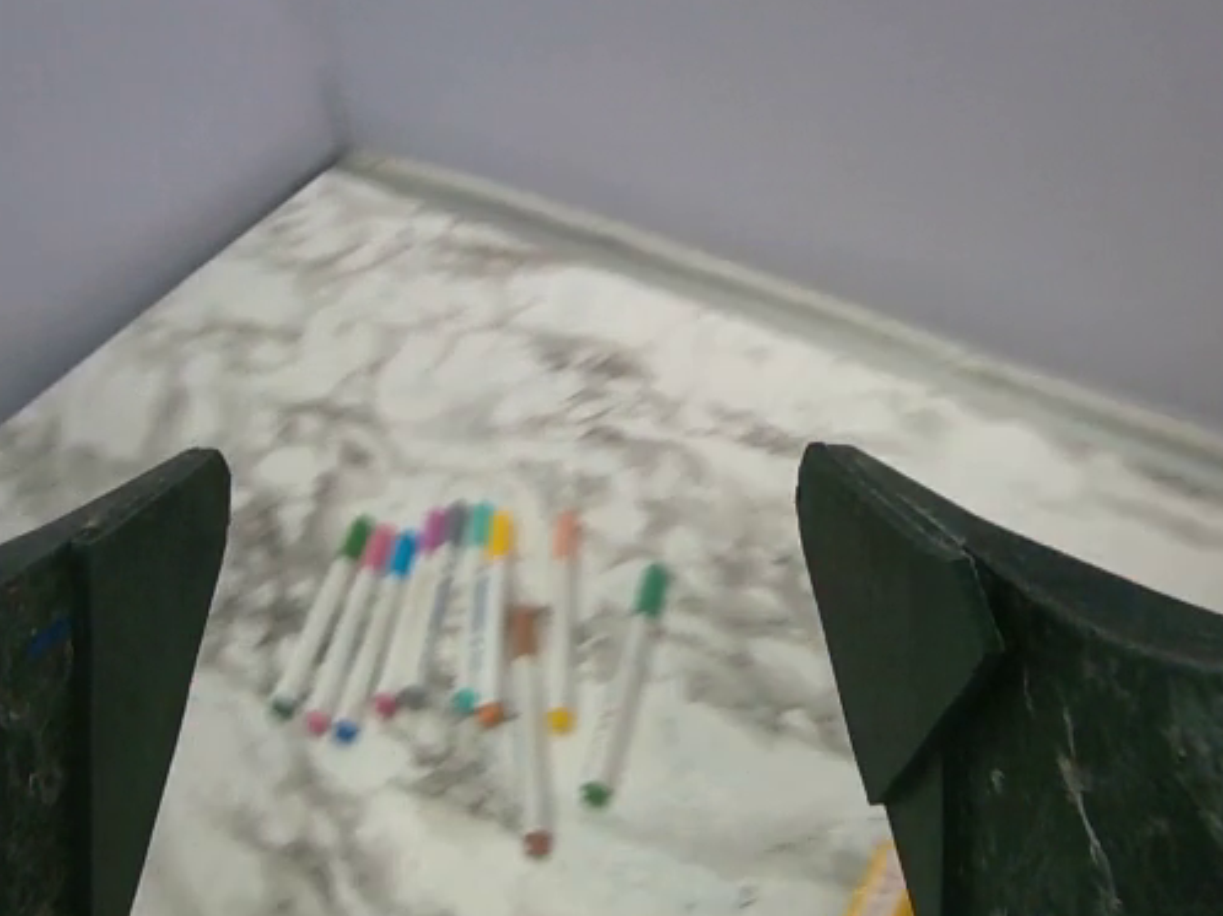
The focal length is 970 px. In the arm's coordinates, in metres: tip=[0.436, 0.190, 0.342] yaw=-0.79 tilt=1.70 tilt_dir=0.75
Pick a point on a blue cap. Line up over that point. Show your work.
Blue cap: at (401, 558)
Where the gripper would land: below the image
Offset right in the image ≈ -0.171 m
Offset up in the image ≈ 0.228 m
Image right, in the arm's axes = (cos(yaw), sin(yaw)) = (cos(-0.79), sin(-0.79)) = (0.704, -0.710)
Image up, in the arm's axes = (-sin(yaw), cos(yaw)) = (0.710, 0.704)
Move = offset right × image right + offset up × image up = -0.171 × (0.704, -0.710) + 0.228 × (0.710, 0.704) = (0.041, 0.282) m
Target = tip + move = (0.436, 0.190) + (0.041, 0.282) = (0.477, 0.472) m
Distance to move = √(0.041² + 0.282²) = 0.285 m
Lined up before the move (within 0.02 m)? 0.285 ≥ 0.02, so no
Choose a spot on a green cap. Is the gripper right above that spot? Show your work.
Green cap: at (654, 583)
Where the gripper would land: below the image
Offset right in the image ≈ -0.029 m
Offset up in the image ≈ 0.191 m
Image right, in the arm's axes = (cos(yaw), sin(yaw)) = (cos(-0.79), sin(-0.79)) = (0.704, -0.710)
Image up, in the arm's axes = (-sin(yaw), cos(yaw)) = (0.710, 0.704)
Move = offset right × image right + offset up × image up = -0.029 × (0.704, -0.710) + 0.191 × (0.710, 0.704) = (0.115, 0.155) m
Target = tip + move = (0.436, 0.190) + (0.115, 0.155) = (0.551, 0.345) m
Distance to move = √(0.115² + 0.155²) = 0.193 m
Lined up (within 0.02 m)? 0.193 ≥ 0.02, so no
